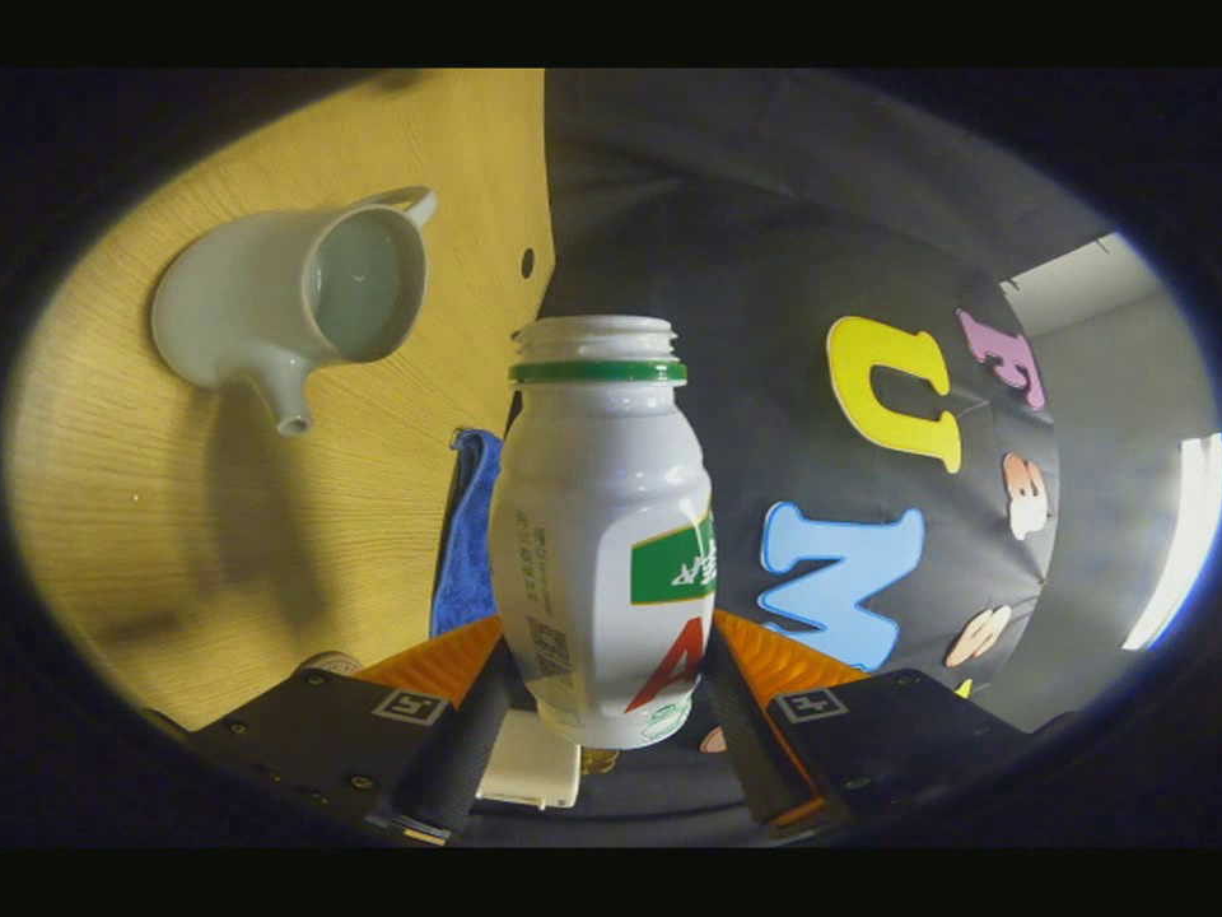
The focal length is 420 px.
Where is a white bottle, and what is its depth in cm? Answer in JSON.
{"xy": [602, 558], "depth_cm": 8.5}
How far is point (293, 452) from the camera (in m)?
0.138
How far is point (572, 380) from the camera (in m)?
0.080
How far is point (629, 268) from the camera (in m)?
0.590
